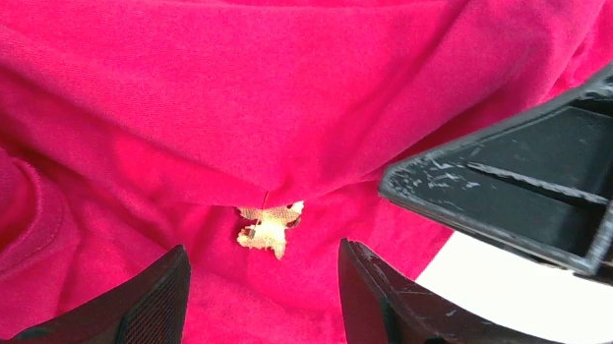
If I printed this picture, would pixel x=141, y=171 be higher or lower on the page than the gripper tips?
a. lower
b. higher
b
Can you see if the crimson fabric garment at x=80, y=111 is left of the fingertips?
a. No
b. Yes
b
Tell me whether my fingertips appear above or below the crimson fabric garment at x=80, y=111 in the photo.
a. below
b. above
a
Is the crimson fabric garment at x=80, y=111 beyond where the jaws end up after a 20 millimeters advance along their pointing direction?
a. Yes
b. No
a
